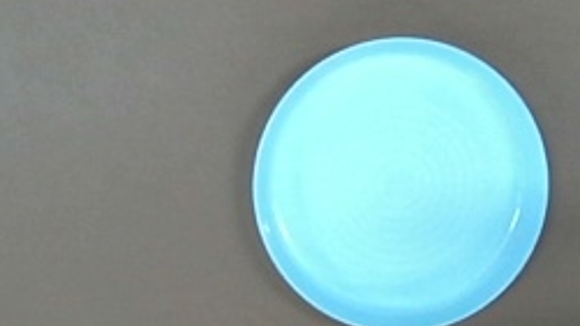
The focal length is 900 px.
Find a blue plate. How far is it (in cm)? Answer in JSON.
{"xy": [400, 167], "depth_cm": 57.4}
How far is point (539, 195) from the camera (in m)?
0.570
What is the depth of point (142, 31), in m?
0.565
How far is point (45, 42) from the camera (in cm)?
56.2
